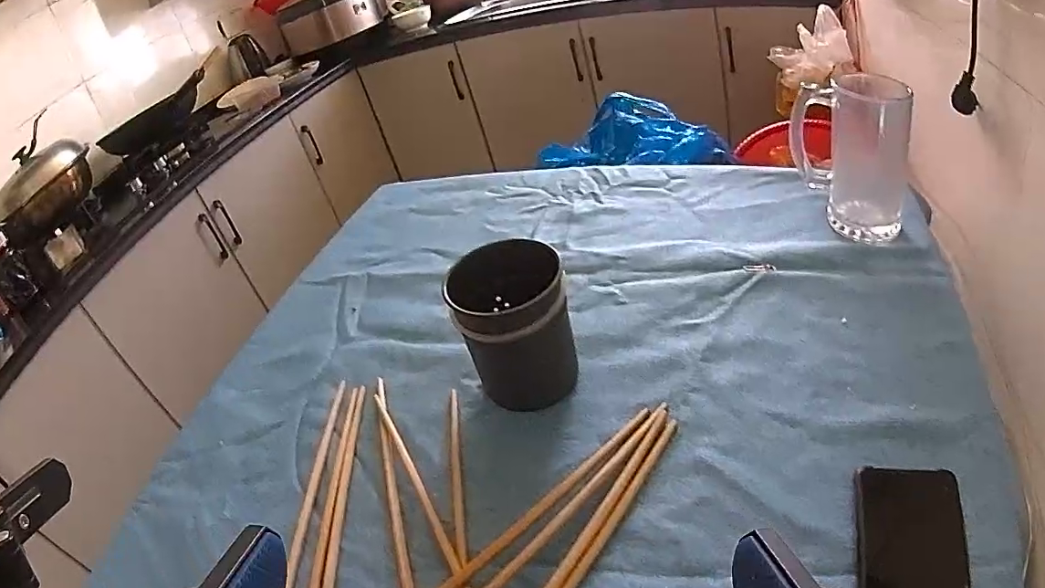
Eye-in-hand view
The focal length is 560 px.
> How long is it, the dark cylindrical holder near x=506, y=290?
12.4 cm
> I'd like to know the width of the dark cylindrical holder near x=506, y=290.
6.9 cm
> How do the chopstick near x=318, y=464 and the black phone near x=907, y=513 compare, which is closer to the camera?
The black phone
